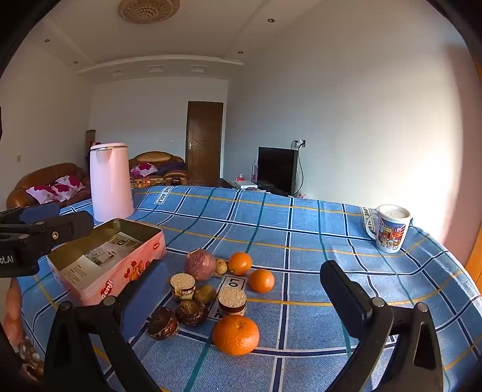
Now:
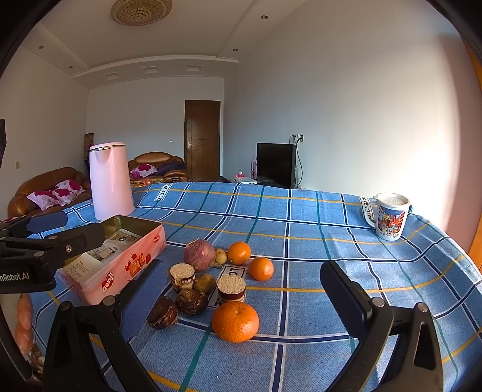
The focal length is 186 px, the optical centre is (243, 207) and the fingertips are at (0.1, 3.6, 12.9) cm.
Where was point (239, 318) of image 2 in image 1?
[240, 332]
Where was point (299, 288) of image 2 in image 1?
[299, 301]
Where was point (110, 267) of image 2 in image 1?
[109, 275]
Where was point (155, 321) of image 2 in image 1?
[155, 333]
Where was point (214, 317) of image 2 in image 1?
[215, 329]
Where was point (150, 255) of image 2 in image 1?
[150, 262]
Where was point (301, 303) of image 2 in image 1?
[300, 317]
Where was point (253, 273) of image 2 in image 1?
[253, 285]
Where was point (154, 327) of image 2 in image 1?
[154, 338]
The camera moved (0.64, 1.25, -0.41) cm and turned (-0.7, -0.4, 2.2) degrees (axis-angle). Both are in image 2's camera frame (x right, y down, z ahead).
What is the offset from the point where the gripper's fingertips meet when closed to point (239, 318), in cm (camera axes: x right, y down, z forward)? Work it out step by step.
In image 1: (240, 332)
Lens distortion: too large to triangulate
Depth ~ 15.1 cm
Right of the camera ~ -0.4 cm
Down from the camera ~ 10.3 cm
Offset = (right, down, depth) - fingertips = (-0.4, 10.3, 15.1) - (0.1, 3.6, 12.9) = (-0.5, 6.7, 2.2) cm
Between the fingers? no
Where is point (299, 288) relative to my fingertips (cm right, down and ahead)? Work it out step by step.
In image 1: (299, 301)
Lens distortion: too large to triangulate
Depth ~ 22.8 cm
Right of the camera ~ 7.7 cm
Down from the camera ~ 11.0 cm
Offset = (right, down, depth) - fingertips = (7.7, 11.0, 22.8) - (0.1, 3.6, 12.9) = (7.6, 7.4, 9.9) cm
Between the fingers? no
